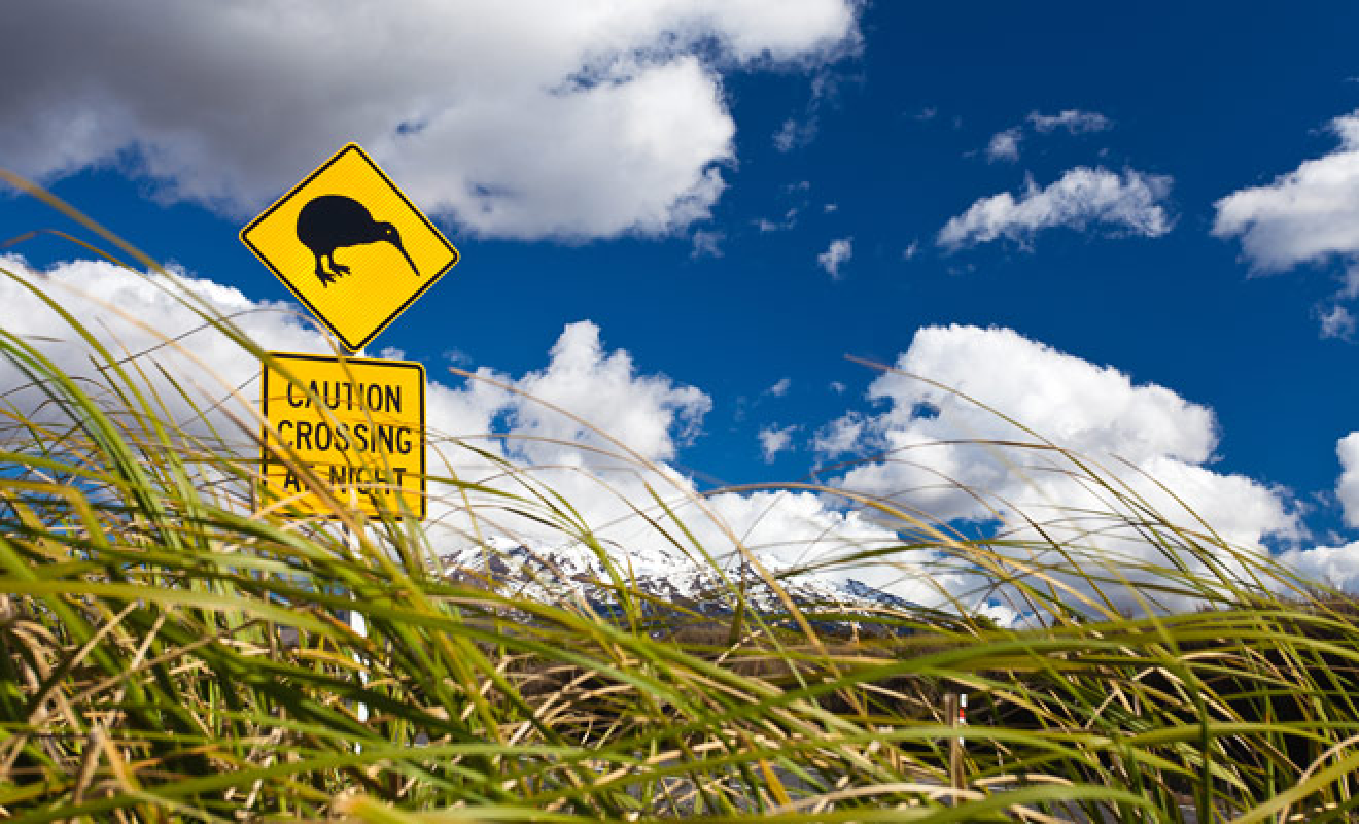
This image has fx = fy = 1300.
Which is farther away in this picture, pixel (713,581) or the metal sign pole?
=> The metal sign pole.
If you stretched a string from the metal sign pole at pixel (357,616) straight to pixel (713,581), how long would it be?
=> 1.79 meters.
